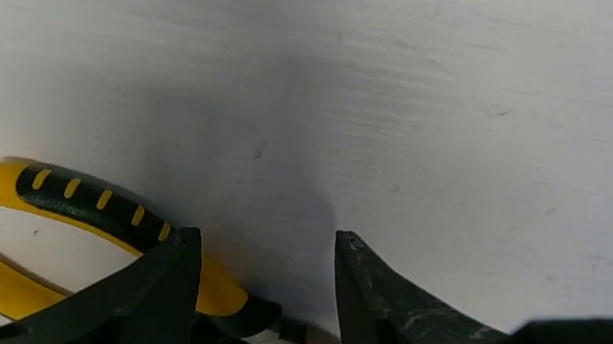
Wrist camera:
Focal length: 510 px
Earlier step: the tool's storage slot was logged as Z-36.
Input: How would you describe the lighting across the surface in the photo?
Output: The lighting is uneven, with a soft, darker shadow across part of the pale surface.
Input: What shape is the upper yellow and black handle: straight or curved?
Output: Curved, like an arc
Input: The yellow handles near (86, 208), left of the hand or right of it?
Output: left
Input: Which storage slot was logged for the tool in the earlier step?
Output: Slot Z-36
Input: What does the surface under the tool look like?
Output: It is a plain, pale grey or whitish surface with a few small marks and scuffs.
